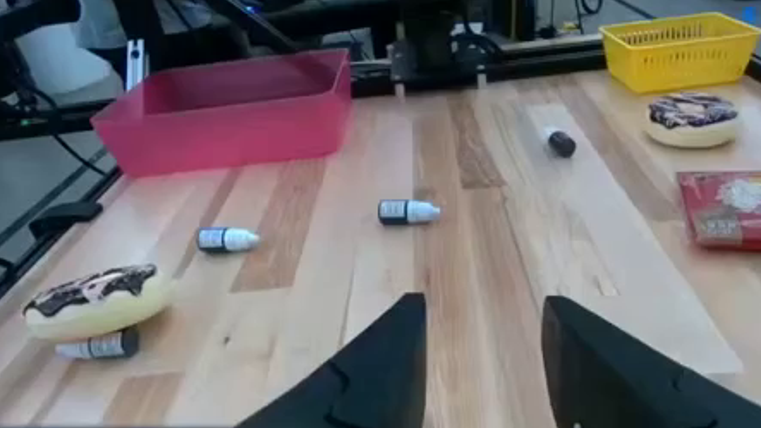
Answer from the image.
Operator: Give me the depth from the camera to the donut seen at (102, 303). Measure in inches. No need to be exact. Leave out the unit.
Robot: 13
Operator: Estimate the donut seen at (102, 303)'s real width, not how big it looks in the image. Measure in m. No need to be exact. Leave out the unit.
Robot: 0.04
